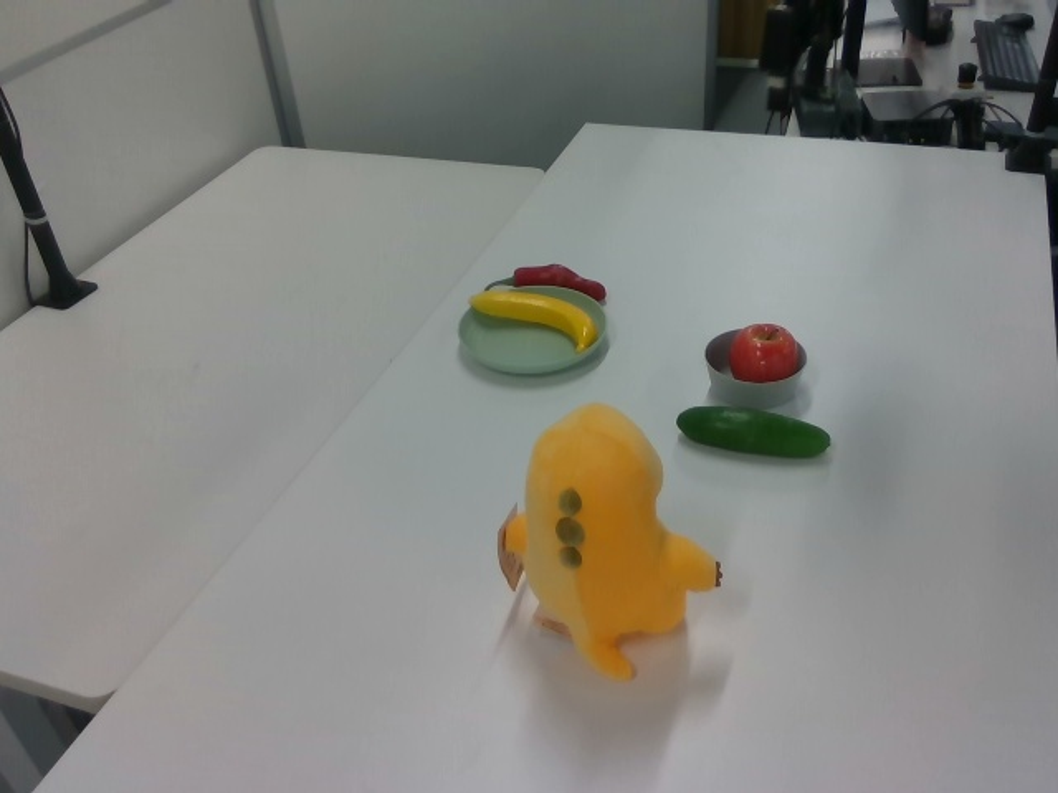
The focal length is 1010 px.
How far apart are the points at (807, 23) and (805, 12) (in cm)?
1.2
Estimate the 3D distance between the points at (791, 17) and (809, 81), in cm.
14.6
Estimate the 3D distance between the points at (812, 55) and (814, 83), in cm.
2.9
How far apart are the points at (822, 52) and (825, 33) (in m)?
0.03
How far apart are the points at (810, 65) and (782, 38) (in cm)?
12.8
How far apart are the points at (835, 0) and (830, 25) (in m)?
0.03
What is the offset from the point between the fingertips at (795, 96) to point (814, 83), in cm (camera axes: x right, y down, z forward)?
2.6, -2.2, 2.7
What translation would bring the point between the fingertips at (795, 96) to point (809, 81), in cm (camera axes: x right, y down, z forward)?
2.2, -2.5, 2.9
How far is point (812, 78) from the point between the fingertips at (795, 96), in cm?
4.4
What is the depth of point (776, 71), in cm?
97.6
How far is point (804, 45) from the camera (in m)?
0.98
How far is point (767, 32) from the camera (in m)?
0.96
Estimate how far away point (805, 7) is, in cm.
97.0
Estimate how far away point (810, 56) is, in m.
1.07
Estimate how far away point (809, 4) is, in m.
0.97
